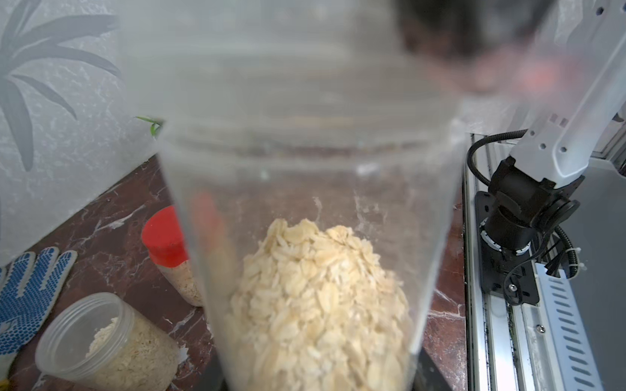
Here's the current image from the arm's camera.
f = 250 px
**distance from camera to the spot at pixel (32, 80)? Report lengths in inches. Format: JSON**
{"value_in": 18.3}

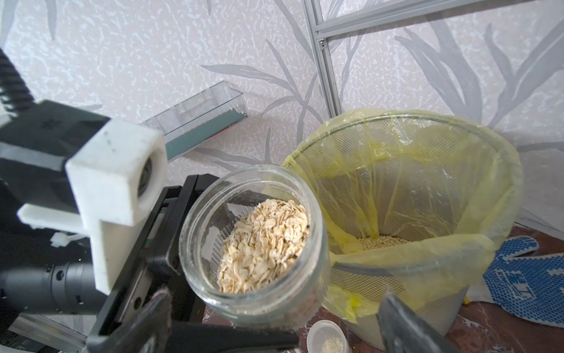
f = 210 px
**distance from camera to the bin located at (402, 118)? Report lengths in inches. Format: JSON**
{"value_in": 13.1}

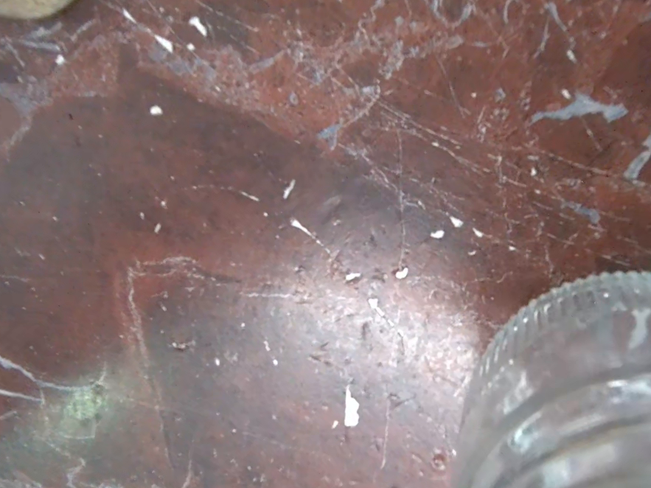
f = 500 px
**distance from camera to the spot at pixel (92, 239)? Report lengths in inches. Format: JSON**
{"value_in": 6.9}

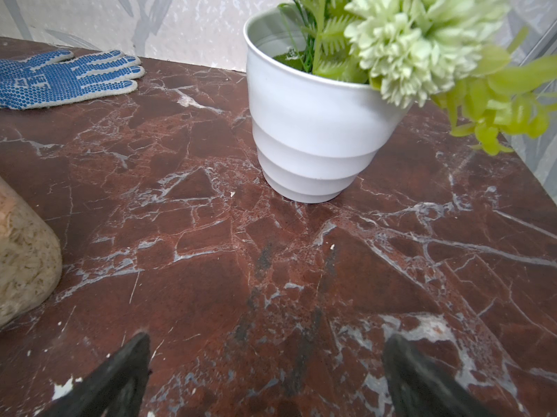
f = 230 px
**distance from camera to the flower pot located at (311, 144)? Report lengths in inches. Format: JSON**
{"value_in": 6.3}

